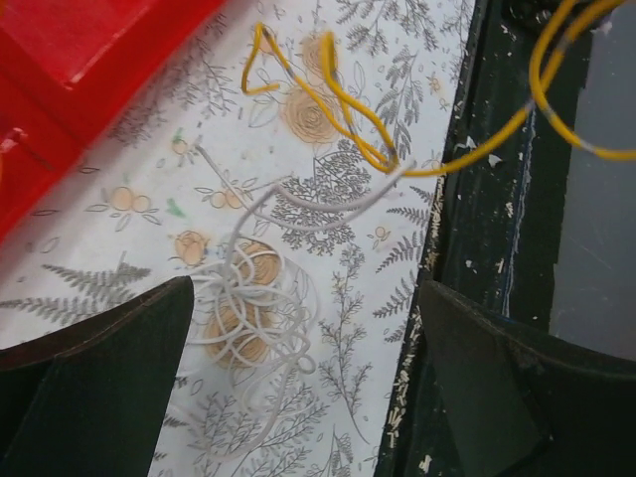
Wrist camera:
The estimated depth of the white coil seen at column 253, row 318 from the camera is 0.230 meters.
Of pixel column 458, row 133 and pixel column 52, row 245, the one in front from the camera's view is pixel column 52, row 245.
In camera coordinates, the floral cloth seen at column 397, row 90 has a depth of 0.285 meters.
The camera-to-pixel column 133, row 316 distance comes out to 0.101 meters.
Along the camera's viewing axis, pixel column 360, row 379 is 0.255 meters out.
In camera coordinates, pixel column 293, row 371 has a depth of 0.237 meters.
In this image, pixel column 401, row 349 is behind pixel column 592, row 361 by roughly 0.196 meters.
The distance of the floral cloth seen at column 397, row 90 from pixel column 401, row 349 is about 0.186 meters.
